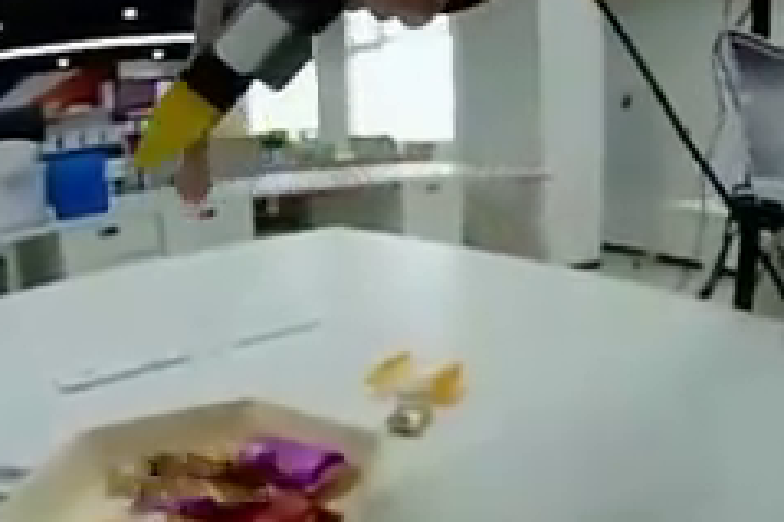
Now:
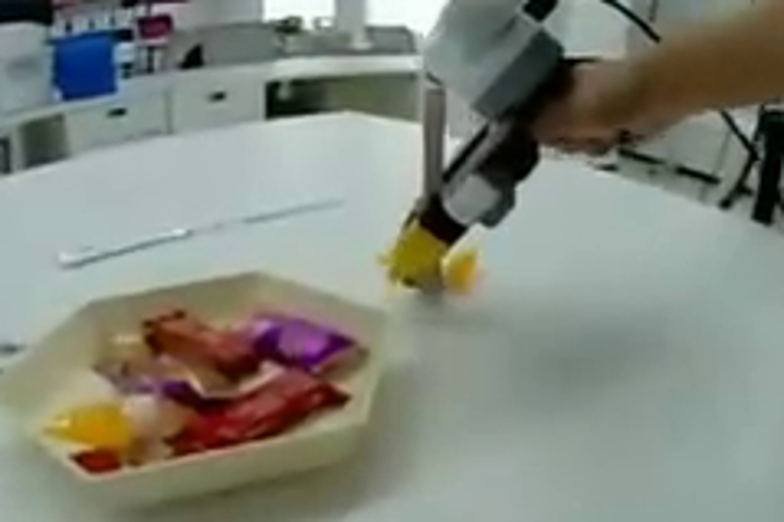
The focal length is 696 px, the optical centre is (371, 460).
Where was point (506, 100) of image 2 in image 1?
moved
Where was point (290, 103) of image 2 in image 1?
[278, 219]
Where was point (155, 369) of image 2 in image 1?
[155, 494]
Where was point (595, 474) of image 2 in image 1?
out of view
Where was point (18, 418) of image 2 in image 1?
out of view
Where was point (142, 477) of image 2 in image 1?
out of view
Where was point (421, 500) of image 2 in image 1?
out of view
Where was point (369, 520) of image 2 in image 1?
out of view
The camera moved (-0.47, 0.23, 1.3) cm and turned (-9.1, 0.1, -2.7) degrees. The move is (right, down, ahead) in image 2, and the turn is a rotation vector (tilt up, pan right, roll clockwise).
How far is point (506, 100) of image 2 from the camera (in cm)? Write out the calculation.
In image 1: it moved, so can't triangulate
Depth by eye ≈ 34.4 cm
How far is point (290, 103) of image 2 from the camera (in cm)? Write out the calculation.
In image 1: (278, 219)
Lens distortion: too large to triangulate
Depth by eye ≈ 324.7 cm
